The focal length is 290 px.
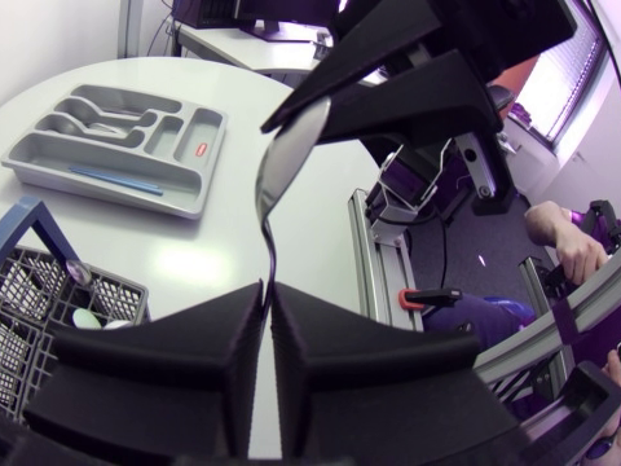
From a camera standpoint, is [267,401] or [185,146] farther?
[185,146]

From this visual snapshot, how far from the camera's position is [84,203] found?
1.111 feet

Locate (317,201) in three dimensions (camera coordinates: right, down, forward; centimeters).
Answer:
(1.3, -5.6, 51.7)

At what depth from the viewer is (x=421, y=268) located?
158.3cm

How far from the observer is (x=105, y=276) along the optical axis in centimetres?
18.9

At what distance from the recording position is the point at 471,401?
0.115ft

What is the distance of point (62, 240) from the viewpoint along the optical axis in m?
0.153

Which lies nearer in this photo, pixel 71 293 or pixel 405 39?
pixel 405 39

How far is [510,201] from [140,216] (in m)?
0.420

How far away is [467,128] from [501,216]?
9.722 feet

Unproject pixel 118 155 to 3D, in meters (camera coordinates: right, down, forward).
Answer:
(-0.293, -0.117, 0.370)

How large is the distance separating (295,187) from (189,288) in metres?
0.269

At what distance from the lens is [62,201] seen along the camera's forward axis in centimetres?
32.4

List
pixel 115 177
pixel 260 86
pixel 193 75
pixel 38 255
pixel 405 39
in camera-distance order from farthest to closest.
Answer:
pixel 260 86
pixel 193 75
pixel 115 177
pixel 38 255
pixel 405 39

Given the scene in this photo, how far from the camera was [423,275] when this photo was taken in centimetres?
155.9

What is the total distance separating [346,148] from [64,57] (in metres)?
0.947

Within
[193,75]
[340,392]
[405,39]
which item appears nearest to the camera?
[340,392]

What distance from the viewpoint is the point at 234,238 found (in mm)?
406

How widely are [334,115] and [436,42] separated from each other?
0.073 m

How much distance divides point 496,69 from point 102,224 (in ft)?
1.464

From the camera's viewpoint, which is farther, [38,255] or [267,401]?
[267,401]

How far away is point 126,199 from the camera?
0.334 m

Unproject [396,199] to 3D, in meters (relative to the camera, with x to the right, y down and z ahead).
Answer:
(0.132, -0.048, 0.431)
